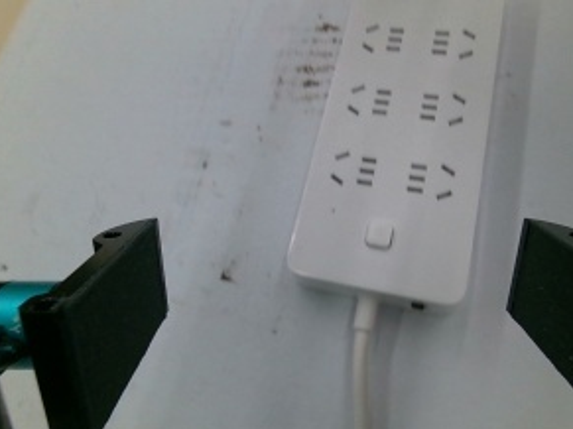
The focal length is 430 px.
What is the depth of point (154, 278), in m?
0.102
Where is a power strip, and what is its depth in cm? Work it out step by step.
Location: (381, 241)
Opposite edges: (321, 131), (482, 158)
Apparent size = √((482 - 321)² + (158 - 131)²) = 163 px
Physical size ≈ 8.3 cm
Distance from the camera = focal length · physical size / apparent size = 430 · 8.3 / 163 = 21.9 cm
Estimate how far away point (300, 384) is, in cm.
22.0
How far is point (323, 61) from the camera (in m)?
0.280
